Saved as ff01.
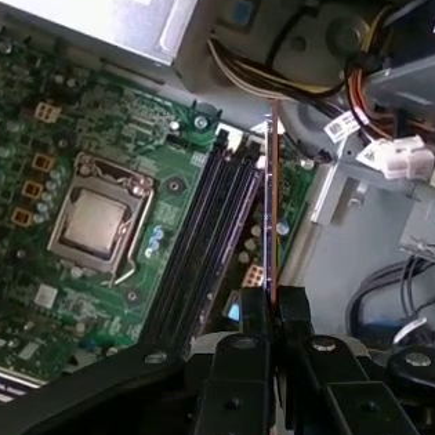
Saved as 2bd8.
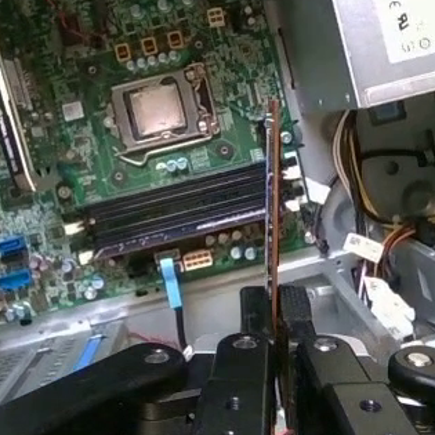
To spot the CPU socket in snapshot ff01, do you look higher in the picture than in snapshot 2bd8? No
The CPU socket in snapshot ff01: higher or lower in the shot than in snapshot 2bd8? Lower
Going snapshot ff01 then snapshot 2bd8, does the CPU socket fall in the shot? No
